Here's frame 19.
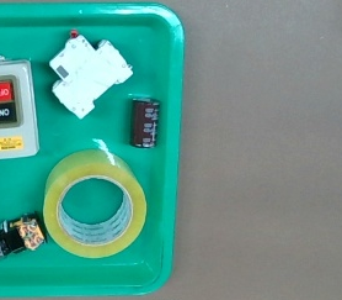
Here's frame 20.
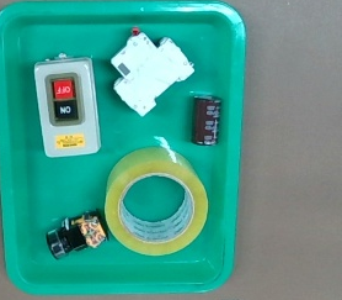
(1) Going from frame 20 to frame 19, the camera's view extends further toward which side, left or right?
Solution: right
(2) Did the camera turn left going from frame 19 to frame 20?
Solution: yes
